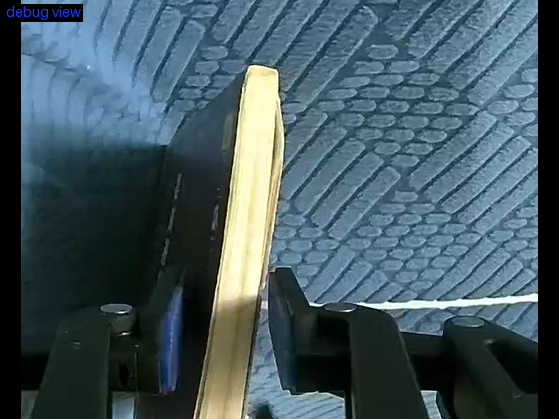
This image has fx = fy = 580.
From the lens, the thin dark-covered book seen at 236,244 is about fourteen centimetres away.
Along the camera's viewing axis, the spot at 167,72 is twenty-nine centimetres out.
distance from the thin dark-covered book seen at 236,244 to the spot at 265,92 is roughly four centimetres
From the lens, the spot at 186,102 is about thirty-one centimetres away.
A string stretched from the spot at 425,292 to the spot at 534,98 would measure sixteen centimetres.
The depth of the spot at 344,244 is thirty-six centimetres.
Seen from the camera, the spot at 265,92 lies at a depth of fifteen centimetres.
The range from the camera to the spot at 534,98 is twenty-six centimetres.
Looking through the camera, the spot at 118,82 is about twenty-nine centimetres away.
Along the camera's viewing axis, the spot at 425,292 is thirty-eight centimetres out.
